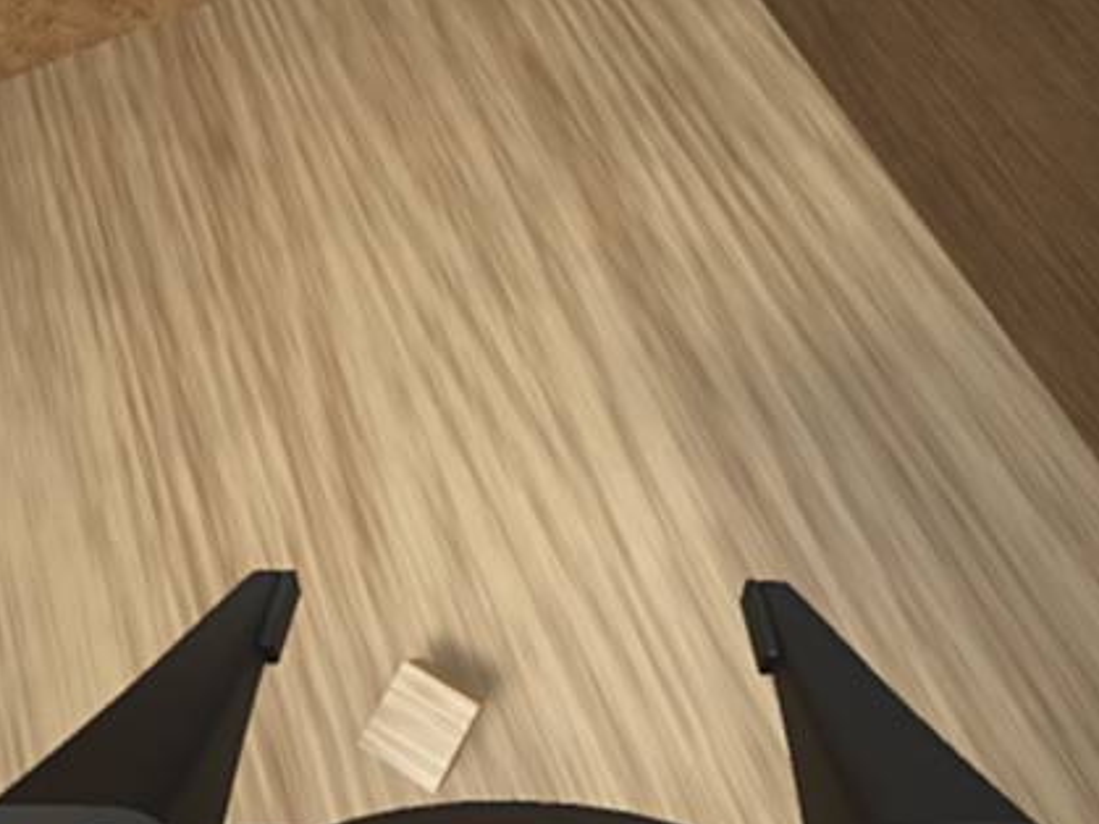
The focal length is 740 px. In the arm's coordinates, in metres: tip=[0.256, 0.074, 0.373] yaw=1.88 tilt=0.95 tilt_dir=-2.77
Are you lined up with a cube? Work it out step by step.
Cube: at (423, 722)
Where the gripper would land, going straight down: (563, 618)
Error right in the image ≈ -0.062 m
Error up in the image ≈ -0.046 m
Image right, in the arm's axes = (cos(yaw), sin(yaw)) = (cos(1.88), sin(1.88)) = (-0.304, 0.953)
Image up, in the arm's axes = (-sin(yaw), cos(yaw)) = (-0.953, -0.304)
Move = error right · image right + error up · image up = -0.062 · (-0.304, 0.953) + (-0.046) · (-0.953, -0.304) = (0.063, -0.045) m
New position = tip + move = (0.256, 0.074) + (0.063, -0.045) = (0.319, 0.029) m
Length of the move = √(0.063² + (-0.045)²) = 0.077 m
Lined up (within 0.02 m)? 0.077 ≥ 0.02, so no
